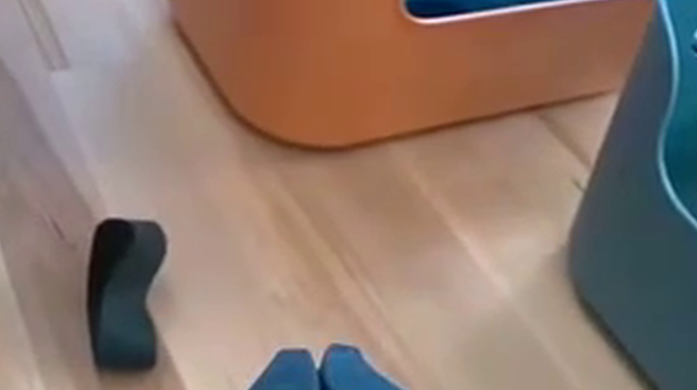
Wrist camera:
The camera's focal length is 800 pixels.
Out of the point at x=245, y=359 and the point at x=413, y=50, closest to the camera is the point at x=245, y=359.
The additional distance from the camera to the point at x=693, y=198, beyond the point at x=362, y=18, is 8.3 cm.
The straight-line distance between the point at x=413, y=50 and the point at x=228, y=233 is 10.2 cm.
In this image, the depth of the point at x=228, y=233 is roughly 31.7 cm.
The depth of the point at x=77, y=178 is 31.9 cm.
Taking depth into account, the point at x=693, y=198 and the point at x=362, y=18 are 18.3 cm apart.
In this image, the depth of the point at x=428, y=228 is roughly 34.5 cm.
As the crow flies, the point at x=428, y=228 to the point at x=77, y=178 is 14.7 cm.
